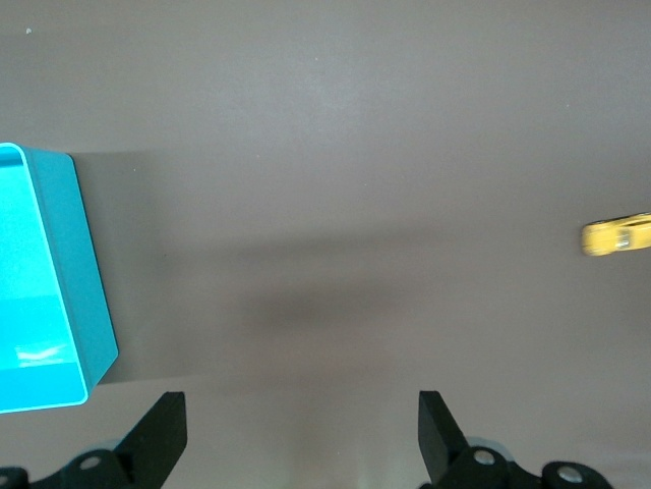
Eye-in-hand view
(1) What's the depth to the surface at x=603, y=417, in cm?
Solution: 64.1cm or so.
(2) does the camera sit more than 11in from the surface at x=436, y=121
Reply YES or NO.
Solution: YES
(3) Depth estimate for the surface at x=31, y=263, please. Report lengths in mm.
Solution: It's about 551mm away.
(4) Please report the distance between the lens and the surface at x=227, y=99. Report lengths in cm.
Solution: It's 51.1cm away.
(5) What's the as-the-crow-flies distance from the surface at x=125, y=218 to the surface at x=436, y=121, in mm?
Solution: Looks like 445mm.
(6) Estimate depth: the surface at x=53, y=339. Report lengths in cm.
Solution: 57.7cm or so.
